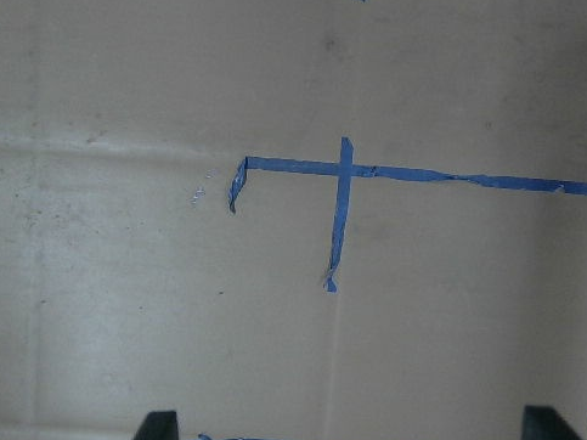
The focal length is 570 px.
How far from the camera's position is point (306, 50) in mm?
451

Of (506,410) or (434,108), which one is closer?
(434,108)

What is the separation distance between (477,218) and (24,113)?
37.8 cm

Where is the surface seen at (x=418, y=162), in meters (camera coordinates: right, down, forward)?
(0.103, -0.047, 0.461)

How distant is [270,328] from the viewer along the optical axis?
47.9 cm

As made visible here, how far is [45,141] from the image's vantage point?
0.461 meters

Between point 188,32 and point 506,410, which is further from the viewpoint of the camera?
point 506,410

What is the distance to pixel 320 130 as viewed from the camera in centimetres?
45.9

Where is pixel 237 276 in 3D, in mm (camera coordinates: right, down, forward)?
(-47, 47, 474)

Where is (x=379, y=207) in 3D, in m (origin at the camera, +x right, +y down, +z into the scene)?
(0.071, -0.011, 0.466)

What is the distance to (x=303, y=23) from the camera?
449mm

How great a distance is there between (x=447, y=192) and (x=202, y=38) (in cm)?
23.5

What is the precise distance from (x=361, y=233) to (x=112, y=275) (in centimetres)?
21.0

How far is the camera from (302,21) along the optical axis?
0.449 metres

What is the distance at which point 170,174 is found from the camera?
464 mm

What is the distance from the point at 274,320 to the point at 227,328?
0.130 feet

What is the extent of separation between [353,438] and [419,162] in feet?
0.800

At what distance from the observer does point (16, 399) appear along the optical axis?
0.487 m

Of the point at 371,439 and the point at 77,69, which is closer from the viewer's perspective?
the point at 77,69

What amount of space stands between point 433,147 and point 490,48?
91mm

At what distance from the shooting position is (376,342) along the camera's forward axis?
47.9cm
